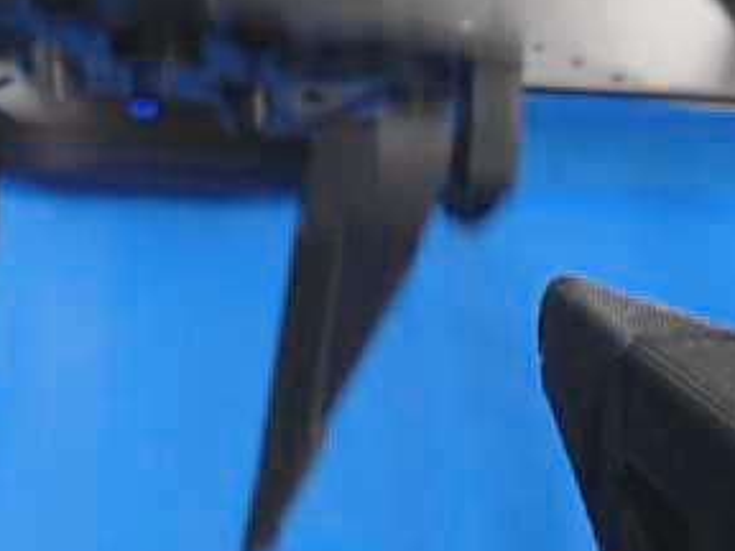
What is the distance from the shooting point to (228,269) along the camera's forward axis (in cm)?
59.3

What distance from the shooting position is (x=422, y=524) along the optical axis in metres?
0.52

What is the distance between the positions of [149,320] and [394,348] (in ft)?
0.28

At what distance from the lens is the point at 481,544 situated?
0.52 meters

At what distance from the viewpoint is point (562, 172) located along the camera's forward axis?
0.65 metres

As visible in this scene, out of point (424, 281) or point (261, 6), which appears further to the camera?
point (424, 281)

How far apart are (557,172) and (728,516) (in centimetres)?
54.8

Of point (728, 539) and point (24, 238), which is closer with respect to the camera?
point (728, 539)

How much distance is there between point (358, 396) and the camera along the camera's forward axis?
1.832 ft

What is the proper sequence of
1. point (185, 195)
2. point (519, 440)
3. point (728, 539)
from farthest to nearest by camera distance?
point (185, 195) → point (519, 440) → point (728, 539)

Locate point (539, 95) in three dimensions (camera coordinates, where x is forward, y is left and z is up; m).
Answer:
(0.659, -0.069, 0.072)

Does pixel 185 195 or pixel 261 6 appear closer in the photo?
pixel 261 6

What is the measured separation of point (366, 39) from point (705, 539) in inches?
6.63

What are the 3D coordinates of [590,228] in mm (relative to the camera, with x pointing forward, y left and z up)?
(636, -86, 18)

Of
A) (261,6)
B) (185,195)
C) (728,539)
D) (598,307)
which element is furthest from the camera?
(185,195)

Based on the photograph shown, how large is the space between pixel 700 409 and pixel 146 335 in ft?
1.50

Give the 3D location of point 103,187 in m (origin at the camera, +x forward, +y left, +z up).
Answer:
(0.617, 0.101, 0.034)

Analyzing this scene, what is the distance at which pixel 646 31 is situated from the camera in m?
0.74

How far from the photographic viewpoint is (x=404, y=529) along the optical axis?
517 mm

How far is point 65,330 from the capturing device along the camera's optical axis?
0.56 m

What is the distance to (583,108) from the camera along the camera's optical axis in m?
0.66

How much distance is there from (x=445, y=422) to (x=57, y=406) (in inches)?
5.13

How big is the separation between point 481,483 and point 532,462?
0.02 m
